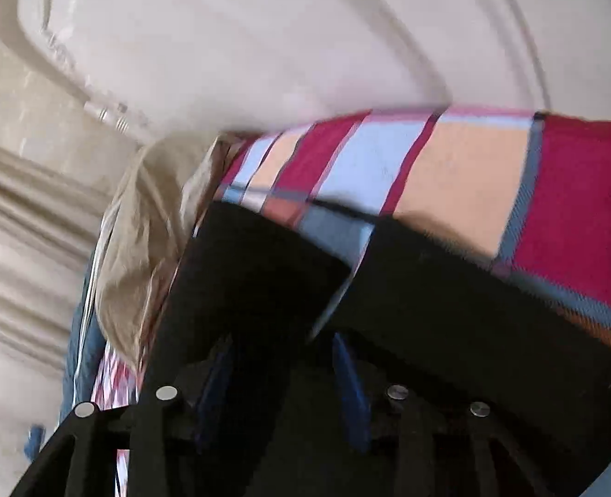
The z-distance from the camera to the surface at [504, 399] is 6.6 cm.
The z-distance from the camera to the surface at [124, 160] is 123.3 cm.
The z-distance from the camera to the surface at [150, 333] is 36.5 cm.
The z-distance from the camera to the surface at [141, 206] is 33.4 cm.
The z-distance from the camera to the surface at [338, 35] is 13.4 cm.
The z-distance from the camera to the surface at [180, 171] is 33.8 cm.
